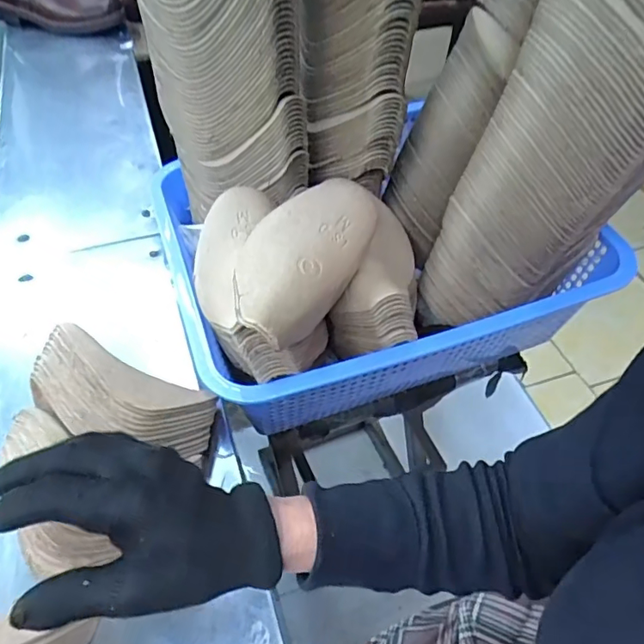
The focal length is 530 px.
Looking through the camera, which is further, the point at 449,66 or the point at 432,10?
the point at 432,10

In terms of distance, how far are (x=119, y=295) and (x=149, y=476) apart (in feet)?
1.207

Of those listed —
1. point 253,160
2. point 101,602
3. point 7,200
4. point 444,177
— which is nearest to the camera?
point 101,602

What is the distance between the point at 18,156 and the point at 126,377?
0.502 metres

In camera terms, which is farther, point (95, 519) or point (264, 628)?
point (264, 628)

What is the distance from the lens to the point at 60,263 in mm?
619

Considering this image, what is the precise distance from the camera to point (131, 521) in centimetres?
26.3

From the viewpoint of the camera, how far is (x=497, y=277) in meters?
0.510

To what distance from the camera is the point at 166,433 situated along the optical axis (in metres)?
0.418

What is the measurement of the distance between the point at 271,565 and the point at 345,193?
0.934 ft

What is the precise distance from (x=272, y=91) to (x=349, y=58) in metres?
0.070

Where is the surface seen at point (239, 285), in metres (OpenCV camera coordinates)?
(-0.065, -0.028, 0.415)

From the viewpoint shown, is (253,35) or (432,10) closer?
(253,35)

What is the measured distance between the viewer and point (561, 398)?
1.433 m

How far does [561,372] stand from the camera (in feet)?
4.681

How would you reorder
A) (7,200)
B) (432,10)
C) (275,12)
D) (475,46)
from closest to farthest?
(275,12) < (475,46) < (7,200) < (432,10)

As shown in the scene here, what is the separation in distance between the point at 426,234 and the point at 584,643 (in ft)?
1.551

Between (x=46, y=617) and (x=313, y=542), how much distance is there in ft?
0.461

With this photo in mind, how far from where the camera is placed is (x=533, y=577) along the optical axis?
0.347 meters

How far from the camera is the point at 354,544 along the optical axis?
0.316 metres

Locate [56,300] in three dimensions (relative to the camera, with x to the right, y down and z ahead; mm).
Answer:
(-296, -24, 581)

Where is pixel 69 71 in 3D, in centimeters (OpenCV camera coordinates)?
(-50.0, -49.4, 103.6)

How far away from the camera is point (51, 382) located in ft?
1.307
